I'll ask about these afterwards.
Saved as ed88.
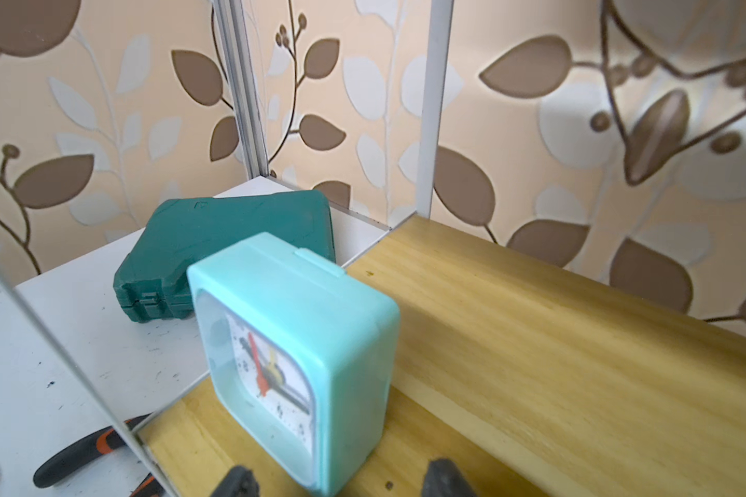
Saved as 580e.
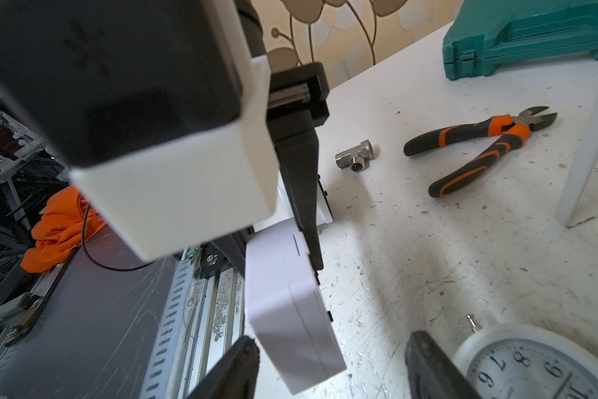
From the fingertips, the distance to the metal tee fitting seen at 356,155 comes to 10.4 inches.
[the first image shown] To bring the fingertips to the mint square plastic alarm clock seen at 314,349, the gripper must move 0.2 inches left, 1.5 inches up and 0.3 inches forward.
